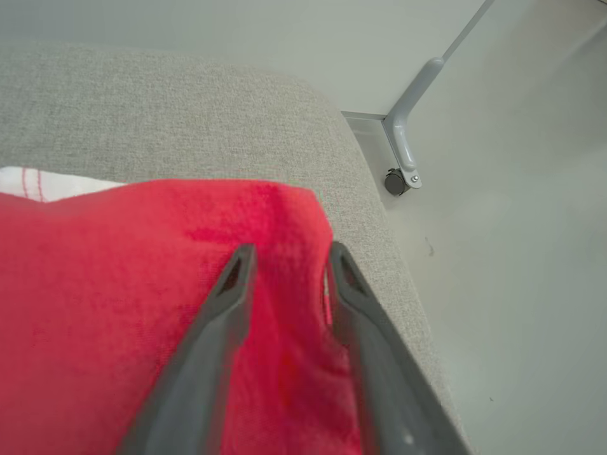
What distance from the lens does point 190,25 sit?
48.6 centimetres

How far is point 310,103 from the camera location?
288 mm

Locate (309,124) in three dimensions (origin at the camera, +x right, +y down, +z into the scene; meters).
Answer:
(0.005, -0.089, 0.272)

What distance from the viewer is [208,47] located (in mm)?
524

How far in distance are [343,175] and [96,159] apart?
173mm

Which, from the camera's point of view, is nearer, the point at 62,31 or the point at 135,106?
the point at 135,106

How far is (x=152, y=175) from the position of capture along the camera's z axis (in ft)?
0.601

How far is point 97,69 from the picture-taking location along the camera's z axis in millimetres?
212

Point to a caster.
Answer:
(396, 182)

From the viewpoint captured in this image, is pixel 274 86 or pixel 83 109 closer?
pixel 83 109

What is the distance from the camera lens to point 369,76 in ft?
2.254

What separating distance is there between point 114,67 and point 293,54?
442mm

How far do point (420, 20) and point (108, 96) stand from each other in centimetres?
60.9

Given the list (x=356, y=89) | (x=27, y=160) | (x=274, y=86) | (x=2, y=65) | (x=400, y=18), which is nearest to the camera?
(x=27, y=160)

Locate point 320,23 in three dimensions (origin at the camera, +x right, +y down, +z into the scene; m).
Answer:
(0.029, -0.360, 0.548)

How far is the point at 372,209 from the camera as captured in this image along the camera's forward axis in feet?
0.801

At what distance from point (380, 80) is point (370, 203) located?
565 millimetres

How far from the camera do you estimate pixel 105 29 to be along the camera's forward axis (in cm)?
44.8
